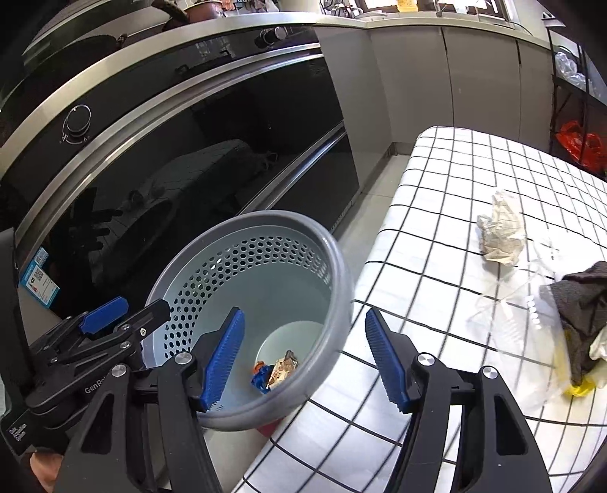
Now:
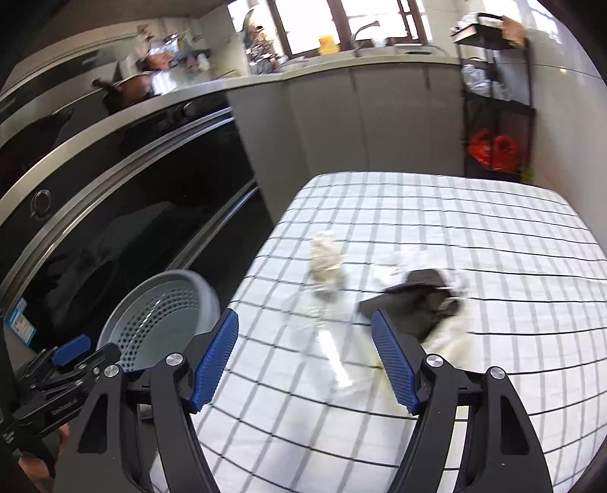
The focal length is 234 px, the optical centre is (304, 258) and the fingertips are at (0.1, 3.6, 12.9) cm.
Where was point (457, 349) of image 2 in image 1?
out of view
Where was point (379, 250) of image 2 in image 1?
[534, 226]
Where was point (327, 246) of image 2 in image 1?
[511, 209]
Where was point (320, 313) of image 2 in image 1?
[495, 292]
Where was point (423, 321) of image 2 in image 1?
[602, 320]
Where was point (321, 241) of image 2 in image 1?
[505, 201]
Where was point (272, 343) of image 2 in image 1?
[443, 329]
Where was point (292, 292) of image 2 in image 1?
[457, 259]
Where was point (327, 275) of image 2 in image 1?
[510, 245]
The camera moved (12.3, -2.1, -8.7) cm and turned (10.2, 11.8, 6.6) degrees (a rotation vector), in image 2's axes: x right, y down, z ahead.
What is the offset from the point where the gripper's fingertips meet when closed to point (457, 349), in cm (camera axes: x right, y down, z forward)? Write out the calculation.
Same point in image 1: out of view, so can't triangulate
Estimated depth ≈ 14.0 cm
Right of the camera ≈ 11.6 cm
Down from the camera ≈ 6.9 cm
From the fingertips = (right, down, depth) − fingertips = (11.6, 6.9, 14.0) − (0.1, 3.6, 12.9) = (11.5, 3.3, 1.1) cm
Between the fingers? no
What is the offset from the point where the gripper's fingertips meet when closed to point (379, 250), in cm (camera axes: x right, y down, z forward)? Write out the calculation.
Same point in image 1: (534, 226)
Lens distortion: too large to triangulate
Estimated depth ≈ 32.1 cm
Right of the camera ≈ 10.7 cm
Down from the camera ≈ -1.1 cm
From the fingertips = (right, down, depth) − fingertips = (10.7, -1.1, 32.1) − (0.1, 3.6, 12.9) = (10.6, -4.7, 19.2) cm
Between the fingers? no
